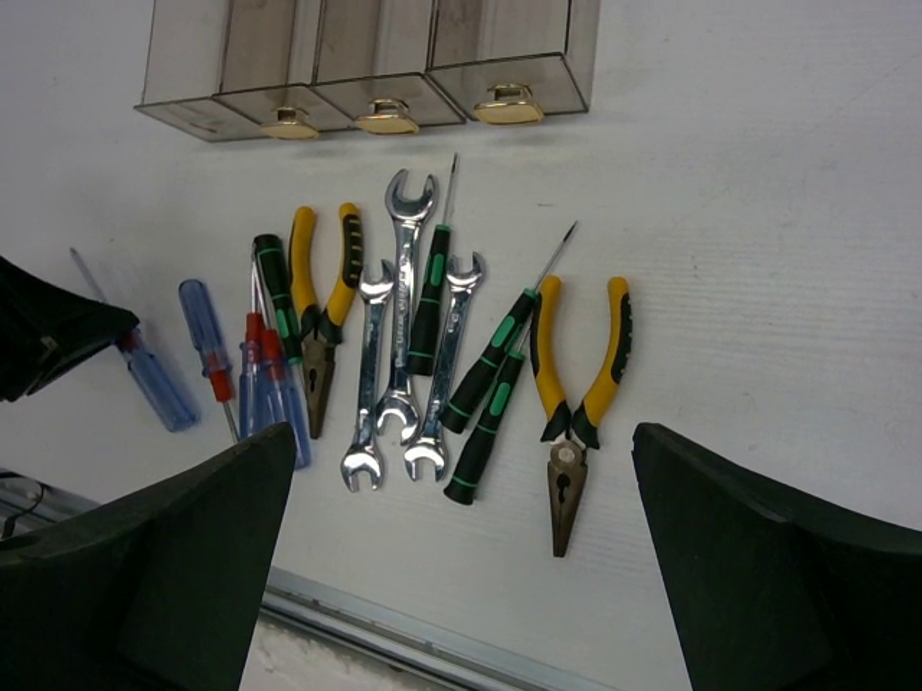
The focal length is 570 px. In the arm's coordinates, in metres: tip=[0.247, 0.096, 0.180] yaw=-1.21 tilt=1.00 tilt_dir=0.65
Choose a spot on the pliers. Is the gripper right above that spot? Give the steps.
Pliers: at (571, 432)
Going straight down, the gripper lands at: (599, 420)
Gap right in the image ≈ -0.018 m
Gap up in the image ≈ -0.007 m
Image right, in the arm's axes = (cos(yaw), sin(yaw)) = (cos(-1.21), sin(-1.21)) = (0.353, -0.936)
Image up, in the arm's axes = (-sin(yaw), cos(yaw)) = (0.936, 0.353)
Move = gap right × image right + gap up × image up = -0.018 × (0.353, -0.936) + (-0.007) × (0.936, 0.353) = (-0.013, 0.014) m
New position = tip + move = (0.247, 0.096) + (-0.013, 0.014) = (0.234, 0.110) m
Length of the move = √((-0.013)² + 0.014²) = 0.019 m
Lined up (within 0.02 m)? 0.019 < 0.02, so yes
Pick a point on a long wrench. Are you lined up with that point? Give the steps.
Long wrench: at (411, 215)
Going straight down, the gripper lands at: (599, 420)
Gap right in the image ≈ -0.121 m
Gap up in the image ≈ 0.136 m
Image right, in the arm's axes = (cos(yaw), sin(yaw)) = (cos(-1.21), sin(-1.21)) = (0.353, -0.936)
Image up, in the arm's axes = (-sin(yaw), cos(yaw)) = (0.936, 0.353)
Move = gap right × image right + gap up × image up = -0.121 × (0.353, -0.936) + 0.136 × (0.936, 0.353) = (0.085, 0.161) m
New position = tip + move = (0.247, 0.096) + (0.085, 0.161) = (0.332, 0.257) m
Length of the move = √(0.085² + 0.161²) = 0.182 m
Lined up (within 0.02 m)? 0.182 ≥ 0.02, so no
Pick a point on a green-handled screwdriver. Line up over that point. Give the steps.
Green-handled screwdriver: at (476, 385)
Going straight down, the gripper lands at: (599, 420)
Gap right in the image ≈ -0.074 m
Gap up in the image ≈ 0.022 m
Image right, in the arm's axes = (cos(yaw), sin(yaw)) = (cos(-1.21), sin(-1.21)) = (0.353, -0.936)
Image up, in the arm's axes = (-sin(yaw), cos(yaw)) = (0.936, 0.353)
Move = gap right × image right + gap up × image up = -0.074 × (0.353, -0.936) + 0.022 × (0.936, 0.353) = (-0.006, 0.077) m
New position = tip + move = (0.247, 0.096) + (-0.006, 0.077) = (0.241, 0.173) m
Length of the move = √((-0.006)² + 0.077²) = 0.077 m
Lined up before moving (within 0.02 m)? 0.077 ≥ 0.02, so no
